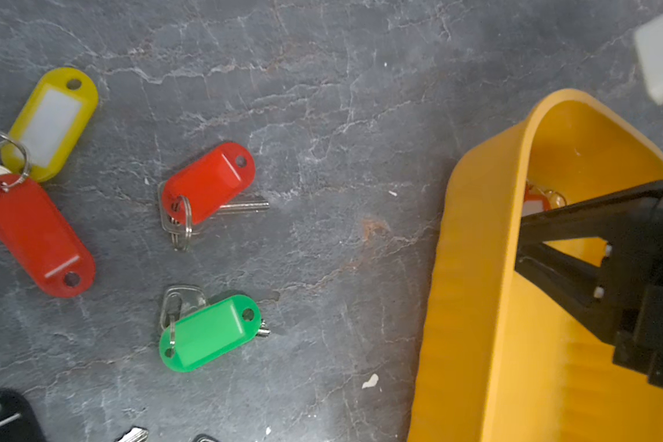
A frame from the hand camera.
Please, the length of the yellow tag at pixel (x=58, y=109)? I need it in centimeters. About 4.0 cm
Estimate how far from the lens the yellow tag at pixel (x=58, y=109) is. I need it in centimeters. About 15.5 cm
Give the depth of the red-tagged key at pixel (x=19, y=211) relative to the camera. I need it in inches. About 5.8 in
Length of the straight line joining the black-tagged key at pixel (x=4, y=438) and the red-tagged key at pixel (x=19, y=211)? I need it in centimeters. About 8.1 cm
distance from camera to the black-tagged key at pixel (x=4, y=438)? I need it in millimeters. About 148 mm
